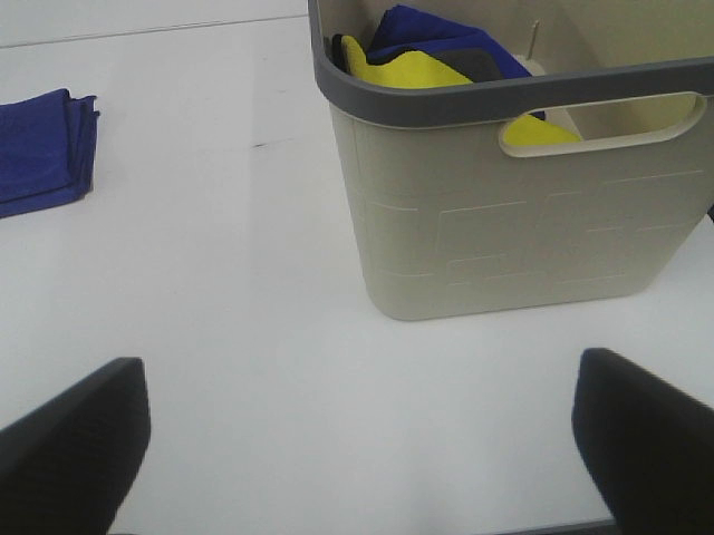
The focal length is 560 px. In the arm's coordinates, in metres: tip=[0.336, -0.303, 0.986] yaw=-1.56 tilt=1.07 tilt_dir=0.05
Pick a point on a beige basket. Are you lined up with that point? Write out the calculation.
Beige basket: at (502, 213)
Spot straight below the gripper: below the image
Gap right in the image ~ 0.077 m
Gap up in the image ~ 0.162 m
Image right, in the arm's axes = (cos(yaw), sin(yaw)) = (cos(-1.56), sin(-1.56)) = (0.011, -1.000)
Image up, in the arm's axes = (-sin(yaw), cos(yaw)) = (1.000, 0.011)
Move = gap right * image right + gap up * image up = 0.077 * (0.011, -1.000) + 0.162 * (1.000, 0.011) = (0.163, -0.075) m
New position = tip + move = (0.336, -0.303) + (0.163, -0.075) = (0.499, -0.378) m
Length of the move = sqrt(0.163**2 + (-0.075)**2) = 0.179 m
Lined up (within 0.02 m)? 0.179 >= 0.02, so no
